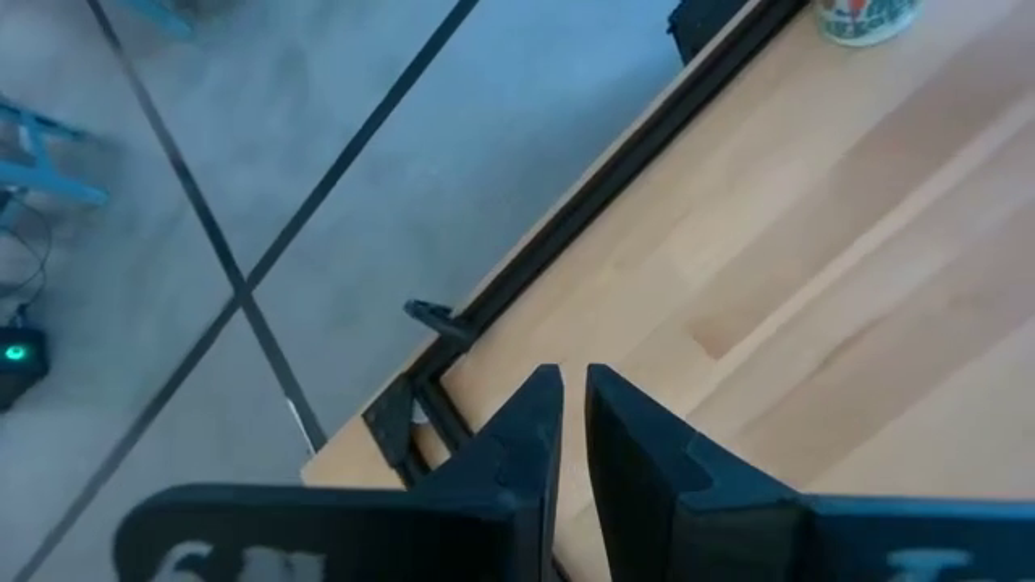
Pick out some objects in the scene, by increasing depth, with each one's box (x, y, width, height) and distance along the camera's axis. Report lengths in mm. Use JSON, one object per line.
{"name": "black metal bracket", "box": [404, 299, 71, 53], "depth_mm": 450}
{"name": "black metal bracket", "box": [362, 377, 52, 90], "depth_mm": 466}
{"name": "black box", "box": [0, 327, 49, 85], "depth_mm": 2472}
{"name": "blue stool", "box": [0, 97, 108, 131], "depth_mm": 2530}

